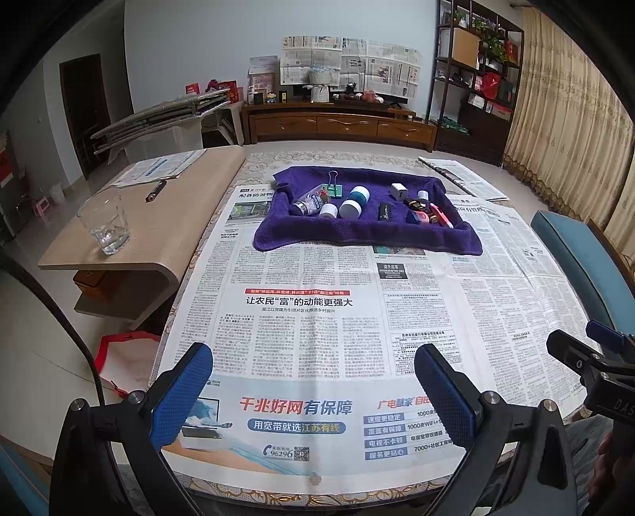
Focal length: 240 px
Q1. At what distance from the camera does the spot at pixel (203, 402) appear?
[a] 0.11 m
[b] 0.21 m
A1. b

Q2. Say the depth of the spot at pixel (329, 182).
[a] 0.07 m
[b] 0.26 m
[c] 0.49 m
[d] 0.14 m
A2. c

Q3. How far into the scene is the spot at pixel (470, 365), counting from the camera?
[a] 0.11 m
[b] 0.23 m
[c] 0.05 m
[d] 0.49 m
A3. b

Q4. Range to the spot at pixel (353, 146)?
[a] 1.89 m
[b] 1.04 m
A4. a

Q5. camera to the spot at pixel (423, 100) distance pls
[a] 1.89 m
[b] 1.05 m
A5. a

